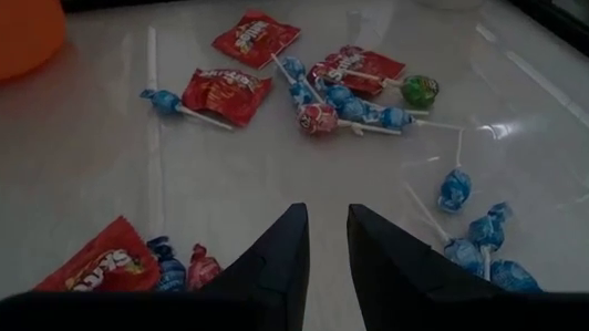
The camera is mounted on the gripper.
If objects in the photo were listed from top to bottom, which of the red packet at pixel (112, 266) or the small red candy at pixel (317, 115) would come later?
Answer: The red packet
Would the centre of the photo get closer to the blue-wrapped lollipop at pixel (486, 234) if the blue-wrapped lollipop at pixel (486, 234) were nudged slightly leftward?
Answer: Yes
Which direction, as seen by the camera, would carry the red packet at pixel (112, 266) away from the blue-wrapped lollipop at pixel (486, 234) rather than toward it: left or right?
Answer: Left
If the gripper slid straight sideways into the red packet at pixel (112, 266), which side of the red packet at pixel (112, 266), as the camera sees it, would take the hit, right or left?
Answer: Right
